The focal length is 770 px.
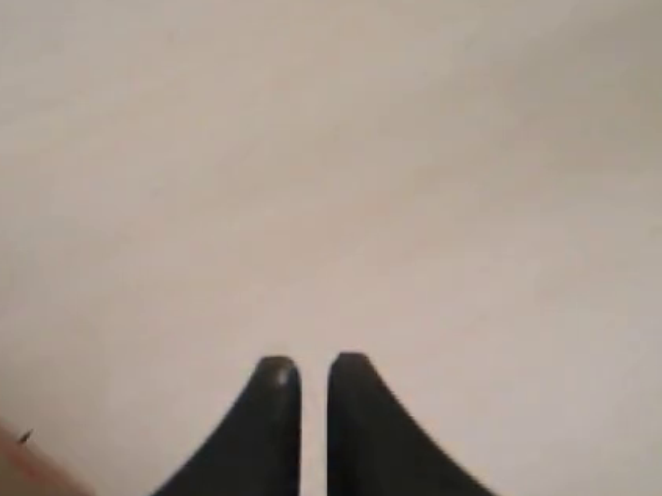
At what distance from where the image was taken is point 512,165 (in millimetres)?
445

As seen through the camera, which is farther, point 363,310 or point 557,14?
point 557,14

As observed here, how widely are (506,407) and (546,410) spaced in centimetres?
1.9

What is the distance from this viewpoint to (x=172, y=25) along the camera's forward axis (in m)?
0.486

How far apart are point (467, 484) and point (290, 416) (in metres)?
0.024

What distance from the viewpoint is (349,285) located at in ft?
1.358

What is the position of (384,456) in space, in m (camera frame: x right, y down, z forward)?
(0.006, 0.023, 0.085)

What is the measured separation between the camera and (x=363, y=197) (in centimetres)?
43.5

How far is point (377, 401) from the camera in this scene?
0.099m

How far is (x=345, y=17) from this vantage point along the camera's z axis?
1.606 ft

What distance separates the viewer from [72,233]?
0.425 meters

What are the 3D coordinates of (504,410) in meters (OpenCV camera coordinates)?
(0.085, 0.080, 0.388)

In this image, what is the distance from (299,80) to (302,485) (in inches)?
9.32

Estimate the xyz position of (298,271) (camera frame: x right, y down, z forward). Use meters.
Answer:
(-0.018, 0.013, 0.417)

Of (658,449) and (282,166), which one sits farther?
(282,166)

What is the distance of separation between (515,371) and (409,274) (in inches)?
2.86

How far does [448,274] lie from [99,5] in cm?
28.4

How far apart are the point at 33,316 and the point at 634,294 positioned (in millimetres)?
316

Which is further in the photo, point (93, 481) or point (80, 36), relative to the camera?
point (80, 36)

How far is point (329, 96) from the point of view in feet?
1.524

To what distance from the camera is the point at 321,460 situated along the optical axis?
380 mm
